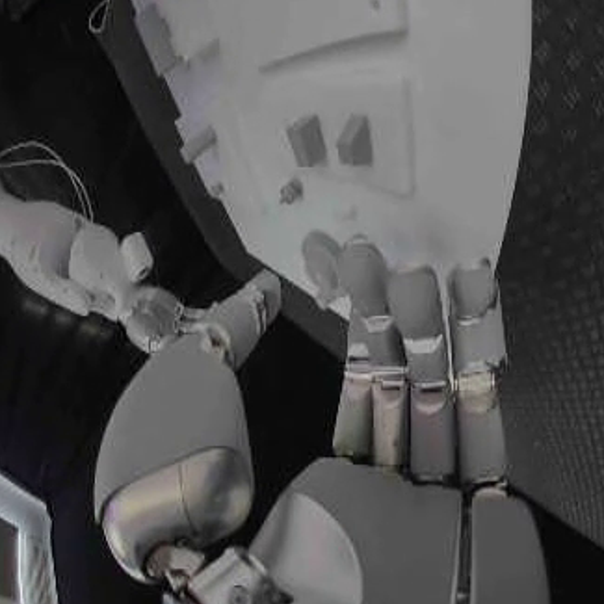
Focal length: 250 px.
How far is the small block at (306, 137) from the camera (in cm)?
12.8
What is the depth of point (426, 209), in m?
0.132
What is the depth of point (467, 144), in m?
0.093
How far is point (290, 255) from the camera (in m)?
0.303
